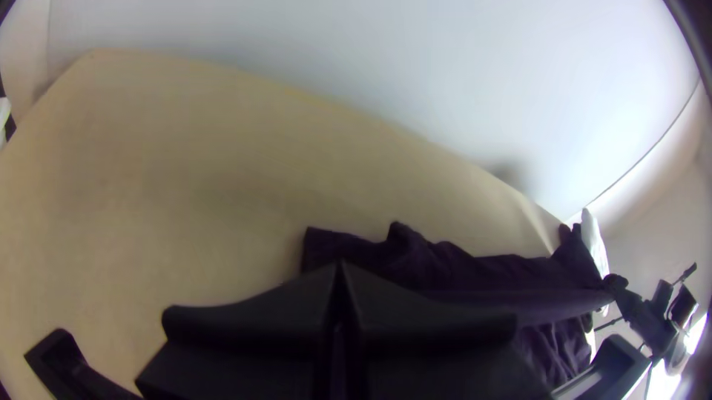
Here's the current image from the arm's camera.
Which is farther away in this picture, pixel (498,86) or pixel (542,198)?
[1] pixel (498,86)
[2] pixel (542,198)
2
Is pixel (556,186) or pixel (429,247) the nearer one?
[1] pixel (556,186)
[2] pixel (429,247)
2
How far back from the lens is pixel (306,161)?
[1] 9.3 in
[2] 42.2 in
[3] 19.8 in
1
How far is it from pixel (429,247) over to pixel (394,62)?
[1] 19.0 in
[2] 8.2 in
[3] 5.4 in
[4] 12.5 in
4
